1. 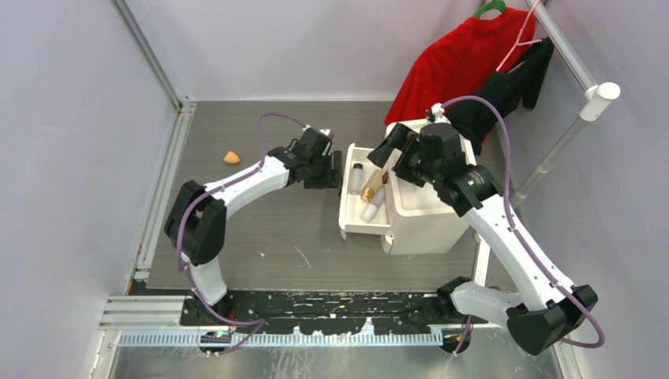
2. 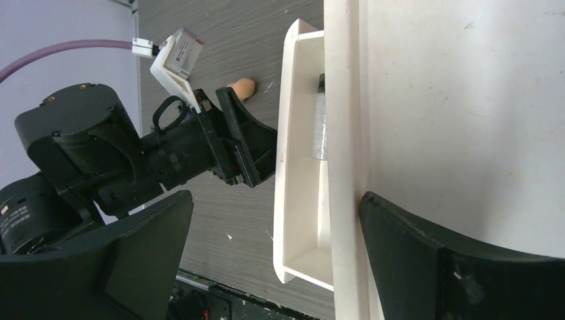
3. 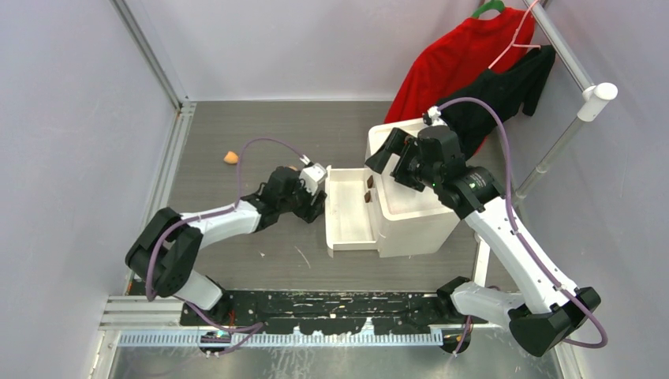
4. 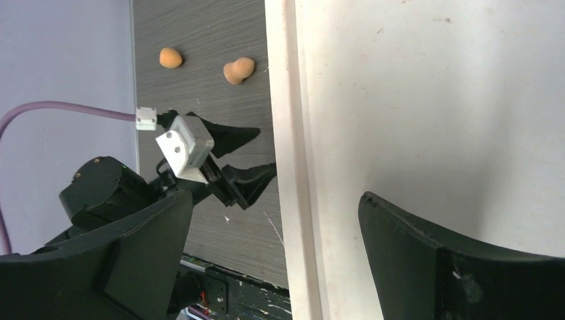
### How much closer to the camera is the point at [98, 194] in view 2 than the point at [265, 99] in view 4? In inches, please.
9.6

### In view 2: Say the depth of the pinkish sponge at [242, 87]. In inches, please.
19.1

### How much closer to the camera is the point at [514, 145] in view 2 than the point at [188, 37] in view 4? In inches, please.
17.7

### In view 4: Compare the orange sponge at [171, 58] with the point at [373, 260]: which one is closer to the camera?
point at [373, 260]

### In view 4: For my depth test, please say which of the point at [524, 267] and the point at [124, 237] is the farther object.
point at [124, 237]

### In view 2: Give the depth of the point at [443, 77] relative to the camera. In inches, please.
6.0

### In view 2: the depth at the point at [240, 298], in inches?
21.5

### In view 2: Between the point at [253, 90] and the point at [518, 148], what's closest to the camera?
point at [518, 148]

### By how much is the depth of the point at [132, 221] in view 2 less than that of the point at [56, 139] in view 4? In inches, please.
22.5

